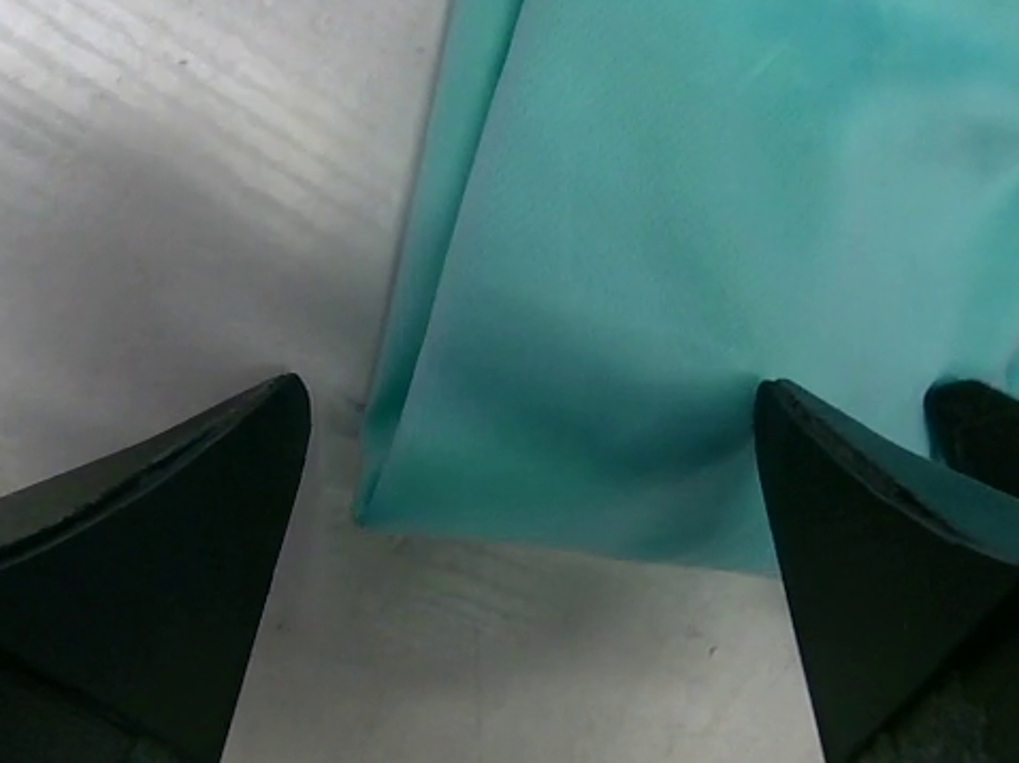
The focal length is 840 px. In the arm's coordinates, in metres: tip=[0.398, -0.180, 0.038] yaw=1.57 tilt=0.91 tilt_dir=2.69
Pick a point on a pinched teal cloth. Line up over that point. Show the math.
Pinched teal cloth: at (806, 47)
Going straight down, the gripper lands at: (500, 380)
Gap right in the picture: about 0.066 m
Gap up in the picture: about 0.067 m
Picture right, in the arm's axes = (cos(yaw), sin(yaw)) = (cos(1.57), sin(1.57)) = (0.001, 1.000)
Picture up, in the arm's axes = (-sin(yaw), cos(yaw)) = (-1.000, 0.001)
Move = gap right * picture right + gap up * picture up = 0.066 * (0.001, 1.000) + 0.067 * (-1.000, 0.001) = (-0.067, 0.066) m
Goal = tip + move = (0.398, -0.180) + (-0.067, 0.066) = (0.331, -0.114) m
Length of the move = sqrt((-0.067)^2 + 0.066^2) = 0.094 m
Lined up to begin with (within 0.02 m)? 0.094 >= 0.02, so no
